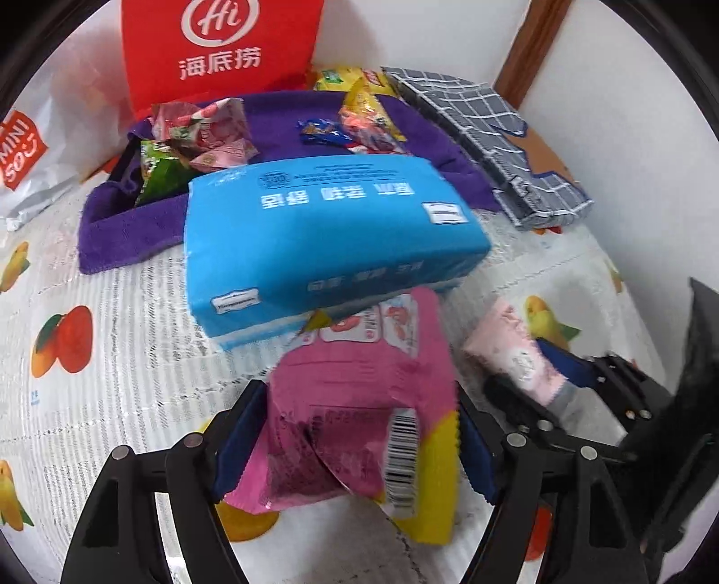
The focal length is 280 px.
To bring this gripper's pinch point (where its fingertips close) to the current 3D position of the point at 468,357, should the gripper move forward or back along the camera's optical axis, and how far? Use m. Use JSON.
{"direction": "forward", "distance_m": 0.033}

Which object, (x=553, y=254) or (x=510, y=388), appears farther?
(x=553, y=254)

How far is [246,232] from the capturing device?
106 mm

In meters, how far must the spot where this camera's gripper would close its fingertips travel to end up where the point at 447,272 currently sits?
0.079

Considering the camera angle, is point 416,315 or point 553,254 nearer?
point 416,315

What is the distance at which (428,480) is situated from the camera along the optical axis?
0.247 ft

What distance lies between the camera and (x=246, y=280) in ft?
0.323

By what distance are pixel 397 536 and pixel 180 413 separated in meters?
0.127

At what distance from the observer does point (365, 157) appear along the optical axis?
146 millimetres

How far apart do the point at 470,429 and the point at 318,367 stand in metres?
0.056

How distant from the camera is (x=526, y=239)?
9.51 inches

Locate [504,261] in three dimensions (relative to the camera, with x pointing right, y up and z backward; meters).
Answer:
(0.132, 0.045, -0.216)

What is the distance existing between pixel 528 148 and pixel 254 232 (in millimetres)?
464

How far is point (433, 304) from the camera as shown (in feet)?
0.399

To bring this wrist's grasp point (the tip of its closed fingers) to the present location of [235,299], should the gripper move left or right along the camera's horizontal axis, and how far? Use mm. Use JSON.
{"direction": "left", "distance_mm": 45}

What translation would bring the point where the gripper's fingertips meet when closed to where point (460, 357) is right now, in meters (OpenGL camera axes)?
(0.066, 0.006, -0.032)

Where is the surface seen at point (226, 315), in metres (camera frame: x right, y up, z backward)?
(-0.052, -0.001, -0.104)

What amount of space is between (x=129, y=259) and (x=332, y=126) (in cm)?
22.7

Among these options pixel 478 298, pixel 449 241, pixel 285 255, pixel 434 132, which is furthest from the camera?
pixel 434 132

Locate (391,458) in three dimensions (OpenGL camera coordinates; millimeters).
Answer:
(11, -46, -78)

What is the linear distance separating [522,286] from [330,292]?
178mm

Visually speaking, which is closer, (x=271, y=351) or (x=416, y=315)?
(x=416, y=315)

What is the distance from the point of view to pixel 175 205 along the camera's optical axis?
0.138 m

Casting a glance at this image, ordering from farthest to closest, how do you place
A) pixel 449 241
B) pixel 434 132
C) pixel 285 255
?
pixel 434 132 → pixel 449 241 → pixel 285 255

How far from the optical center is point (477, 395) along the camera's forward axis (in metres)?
0.153

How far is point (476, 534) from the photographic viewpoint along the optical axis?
0.108 metres

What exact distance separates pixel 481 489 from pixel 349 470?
0.138 ft
